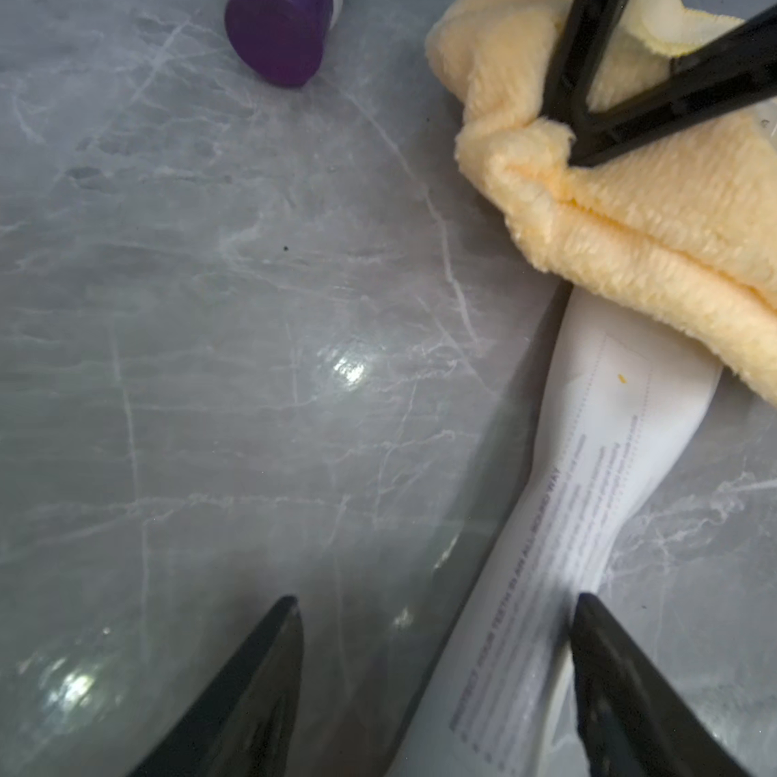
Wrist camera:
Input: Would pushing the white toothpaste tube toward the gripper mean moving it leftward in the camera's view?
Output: Yes.
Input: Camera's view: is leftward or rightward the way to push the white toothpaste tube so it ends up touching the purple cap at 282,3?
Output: Leftward.
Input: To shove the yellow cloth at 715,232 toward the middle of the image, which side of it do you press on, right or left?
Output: Right.
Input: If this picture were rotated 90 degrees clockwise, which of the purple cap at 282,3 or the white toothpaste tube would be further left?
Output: The white toothpaste tube.
